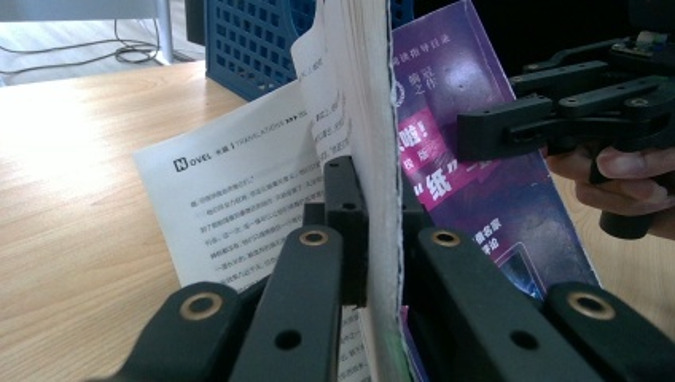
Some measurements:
The camera sees pixel (446,354) at a depth of 64 mm.
From the viewpoint of this photo, pixel (502,290) is 60 mm away.
By my estimate, pixel (104,75) is 394 mm from the camera.
